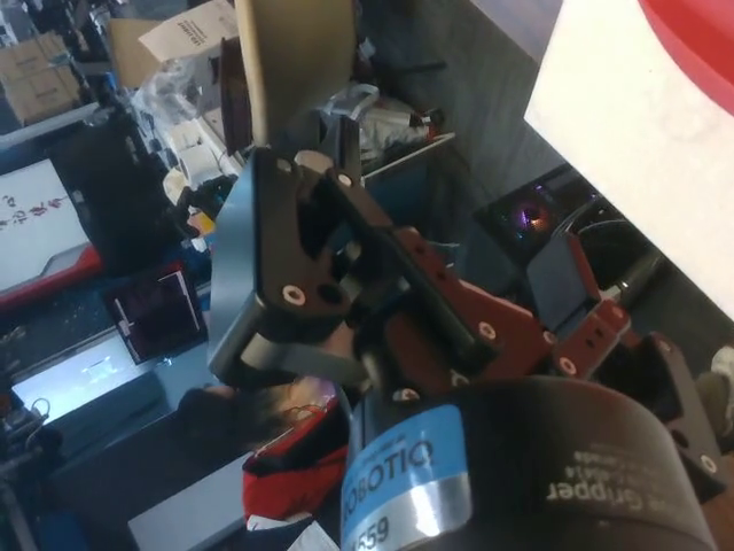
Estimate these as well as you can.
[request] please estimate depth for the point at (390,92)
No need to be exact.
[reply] 2.7 m
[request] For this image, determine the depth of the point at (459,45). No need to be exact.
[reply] 2.2 m
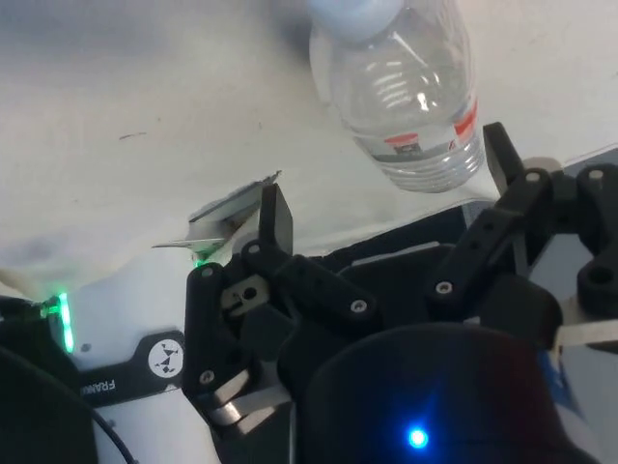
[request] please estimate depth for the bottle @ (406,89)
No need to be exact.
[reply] 0.2 m
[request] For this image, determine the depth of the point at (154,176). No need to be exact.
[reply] 0.4 m
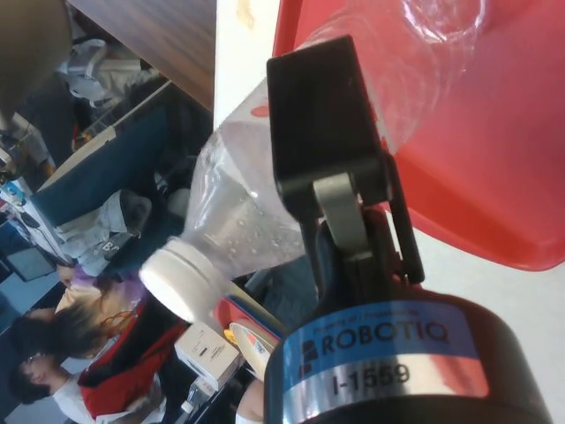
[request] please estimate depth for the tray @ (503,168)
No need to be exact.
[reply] 0.4 m
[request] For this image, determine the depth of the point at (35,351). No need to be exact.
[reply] 2.7 m
